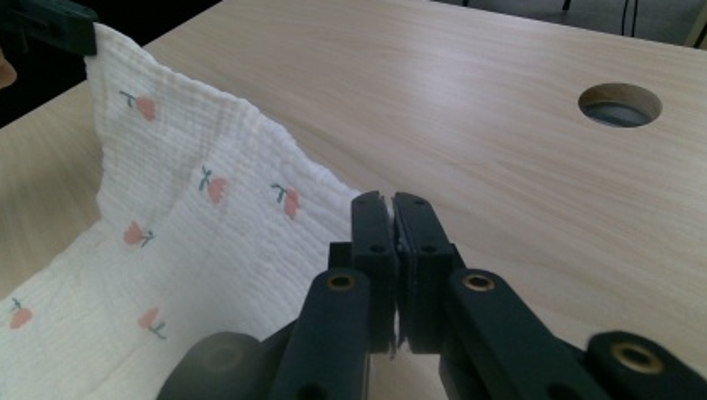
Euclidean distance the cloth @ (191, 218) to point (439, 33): 29.4 cm
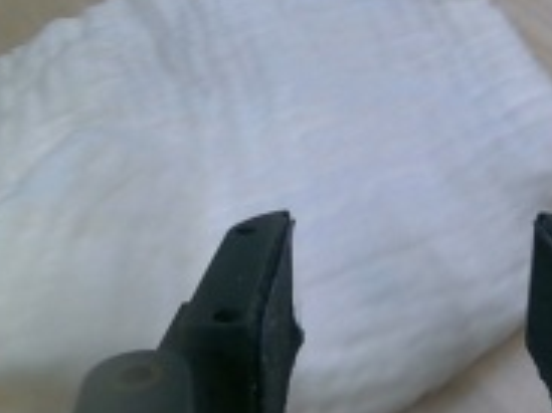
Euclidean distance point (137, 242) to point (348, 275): 5.3 cm
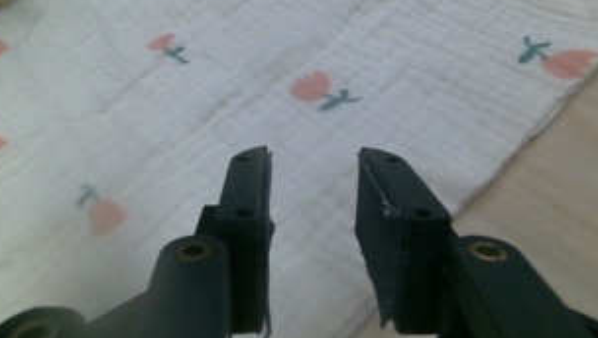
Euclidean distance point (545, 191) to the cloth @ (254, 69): 12.5 cm
